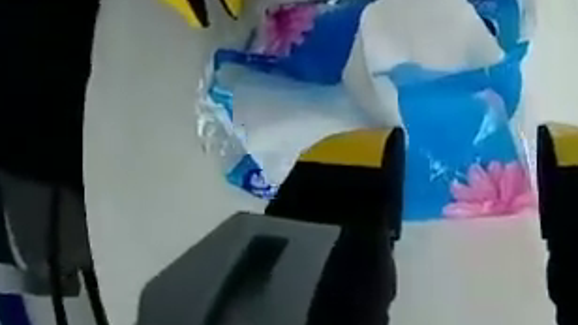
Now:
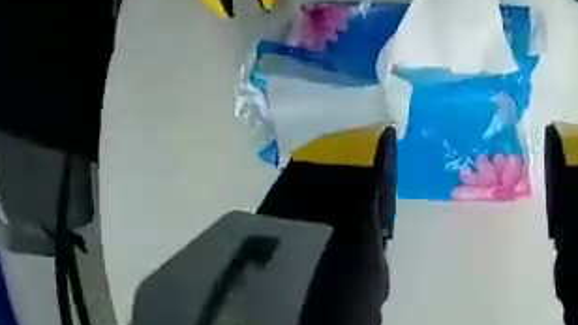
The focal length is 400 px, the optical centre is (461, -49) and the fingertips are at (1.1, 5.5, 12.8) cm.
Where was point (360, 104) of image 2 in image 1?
[340, 111]
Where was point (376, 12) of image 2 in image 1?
[343, 8]
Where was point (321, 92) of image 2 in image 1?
[293, 102]
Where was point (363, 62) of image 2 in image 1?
[332, 66]
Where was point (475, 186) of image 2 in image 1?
[470, 201]
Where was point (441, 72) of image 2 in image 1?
[420, 71]
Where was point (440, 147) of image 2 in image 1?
[425, 161]
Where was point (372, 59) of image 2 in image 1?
[342, 61]
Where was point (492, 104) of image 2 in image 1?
[480, 102]
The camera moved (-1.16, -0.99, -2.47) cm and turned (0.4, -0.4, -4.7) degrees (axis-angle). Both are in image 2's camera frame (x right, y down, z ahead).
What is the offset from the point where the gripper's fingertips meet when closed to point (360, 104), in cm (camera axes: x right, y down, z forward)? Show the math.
Same point in image 1: (340, 111)
Lens distortion: too large to triangulate
Depth ≈ 15.7 cm
Right of the camera ≈ -4.3 cm
Down from the camera ≈ 6.5 cm
Offset = (right, down, depth) - fingertips = (-4.3, 6.5, 15.7) - (1.1, 5.5, 12.8) = (-5.4, 1.0, 2.9) cm
Between the fingers? no
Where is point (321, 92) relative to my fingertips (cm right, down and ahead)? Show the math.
Same point in image 1: (293, 102)
Lens distortion: too large to triangulate
Depth ≈ 15.7 cm
Right of the camera ≈ -6.0 cm
Down from the camera ≈ 6.1 cm
Offset = (right, down, depth) - fingertips = (-6.0, 6.1, 15.7) - (1.1, 5.5, 12.8) = (-7.1, 0.6, 2.9) cm
Between the fingers? no
